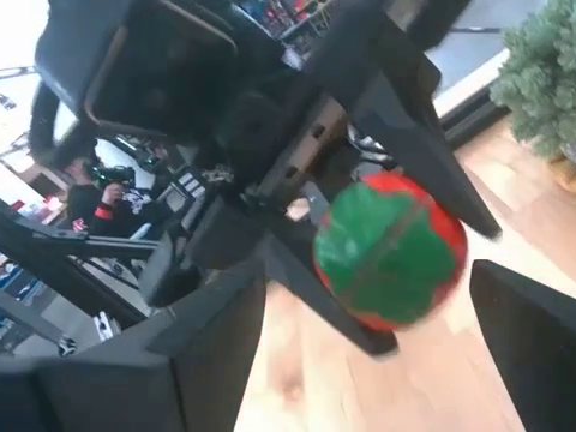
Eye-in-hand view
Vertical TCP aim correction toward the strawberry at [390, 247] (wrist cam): Up.
